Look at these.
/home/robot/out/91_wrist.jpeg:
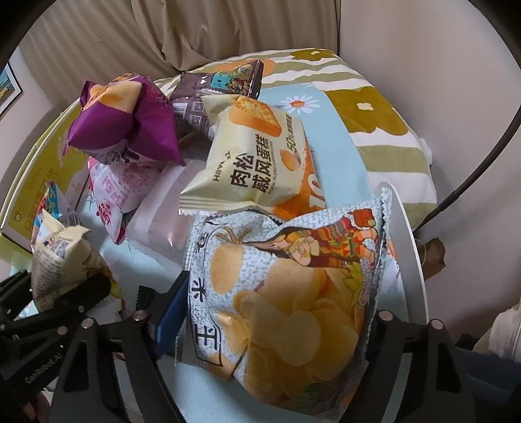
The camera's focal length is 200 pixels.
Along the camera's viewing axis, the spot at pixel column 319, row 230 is 3.1in out.
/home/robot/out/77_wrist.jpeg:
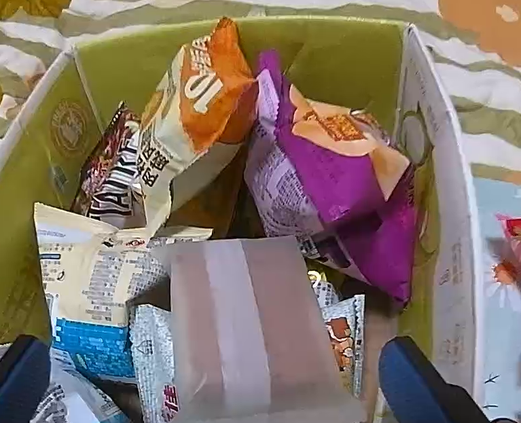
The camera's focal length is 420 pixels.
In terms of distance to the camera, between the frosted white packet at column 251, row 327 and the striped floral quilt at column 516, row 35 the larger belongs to the striped floral quilt.
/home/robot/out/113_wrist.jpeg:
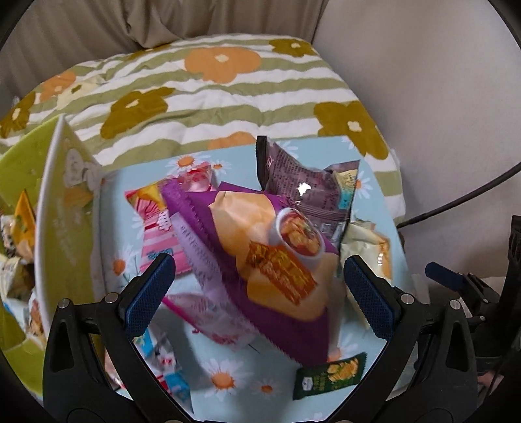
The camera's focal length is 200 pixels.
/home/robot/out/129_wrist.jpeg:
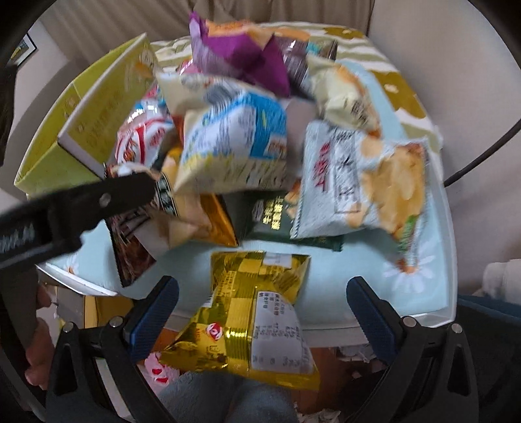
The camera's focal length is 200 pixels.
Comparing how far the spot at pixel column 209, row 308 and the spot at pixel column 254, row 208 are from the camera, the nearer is the spot at pixel column 209, row 308.
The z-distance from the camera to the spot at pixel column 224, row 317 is 3.7in.
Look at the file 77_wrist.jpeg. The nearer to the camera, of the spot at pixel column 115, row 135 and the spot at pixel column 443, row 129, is the spot at pixel column 443, row 129.
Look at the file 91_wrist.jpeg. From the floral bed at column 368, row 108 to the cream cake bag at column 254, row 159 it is 21.8in.
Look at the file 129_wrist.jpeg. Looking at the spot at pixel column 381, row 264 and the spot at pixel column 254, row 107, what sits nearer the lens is the spot at pixel column 254, row 107.
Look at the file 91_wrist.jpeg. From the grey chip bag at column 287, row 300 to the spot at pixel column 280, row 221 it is 2.3in.
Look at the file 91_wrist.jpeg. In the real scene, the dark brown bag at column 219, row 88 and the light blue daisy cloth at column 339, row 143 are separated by 5.1in, point to point.
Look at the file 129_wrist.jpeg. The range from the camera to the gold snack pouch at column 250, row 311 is 3.7in.
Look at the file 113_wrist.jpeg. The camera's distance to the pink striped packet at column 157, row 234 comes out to 6.2in.
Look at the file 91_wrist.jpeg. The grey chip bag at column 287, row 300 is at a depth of 2.5in.
